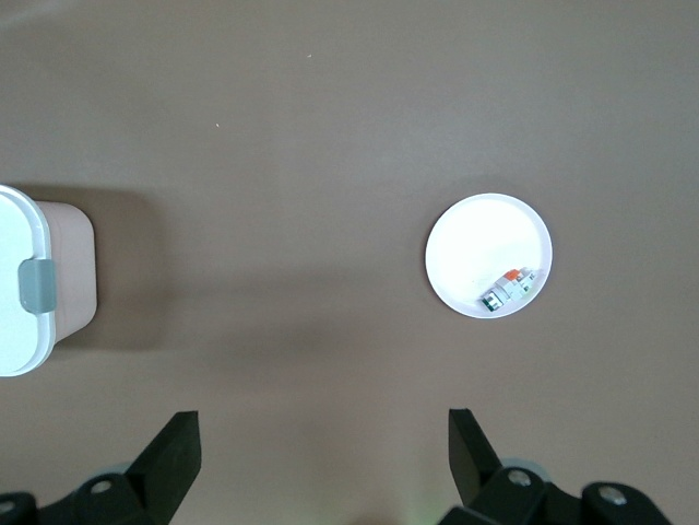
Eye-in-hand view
The image puts pixel (328, 483) at a depth of 0.70 m.
The distance between the lens and the box seen at (21, 284) is 0.50 m.
Taking depth into account, pixel (579, 178) and the pink plate seen at (463, 246) are 0.19 m apart.
The range from the camera to the pink plate seen at (463, 246) is 0.63 m.
